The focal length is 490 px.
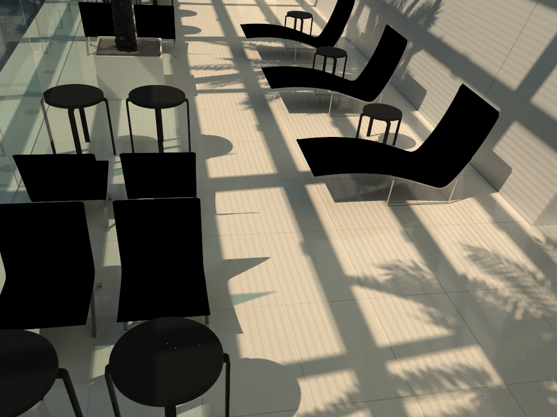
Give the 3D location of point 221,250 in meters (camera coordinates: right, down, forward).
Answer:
(-0.59, 0.44, 5.02)

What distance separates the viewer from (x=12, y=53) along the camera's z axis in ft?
16.5

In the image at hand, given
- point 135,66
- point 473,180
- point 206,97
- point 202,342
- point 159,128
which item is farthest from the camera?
point 206,97

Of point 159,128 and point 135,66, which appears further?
point 135,66

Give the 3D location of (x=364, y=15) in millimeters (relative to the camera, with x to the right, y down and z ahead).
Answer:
(1870, -4108, 11481)

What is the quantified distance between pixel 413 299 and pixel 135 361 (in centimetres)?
283

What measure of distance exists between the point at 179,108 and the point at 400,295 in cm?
494

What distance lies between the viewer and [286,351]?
12.9 feet

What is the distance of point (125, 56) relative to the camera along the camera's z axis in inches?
307

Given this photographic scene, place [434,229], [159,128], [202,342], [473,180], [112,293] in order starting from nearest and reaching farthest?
[202,342], [112,293], [434,229], [159,128], [473,180]

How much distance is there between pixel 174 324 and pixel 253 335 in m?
1.14

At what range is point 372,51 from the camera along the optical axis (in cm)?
1081

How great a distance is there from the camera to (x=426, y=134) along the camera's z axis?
795 centimetres

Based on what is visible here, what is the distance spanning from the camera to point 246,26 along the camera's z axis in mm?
10571

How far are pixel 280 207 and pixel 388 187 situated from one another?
1.55m

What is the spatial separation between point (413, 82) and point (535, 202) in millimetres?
3822

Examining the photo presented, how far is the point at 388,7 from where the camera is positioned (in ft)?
34.3

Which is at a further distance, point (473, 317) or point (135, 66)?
point (135, 66)

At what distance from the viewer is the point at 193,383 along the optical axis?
106 inches

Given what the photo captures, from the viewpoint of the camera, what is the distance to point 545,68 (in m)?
6.29

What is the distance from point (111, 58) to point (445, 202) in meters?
5.28

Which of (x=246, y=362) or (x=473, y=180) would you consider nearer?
(x=246, y=362)

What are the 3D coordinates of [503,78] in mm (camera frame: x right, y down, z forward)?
(3008, -1704, 6936)
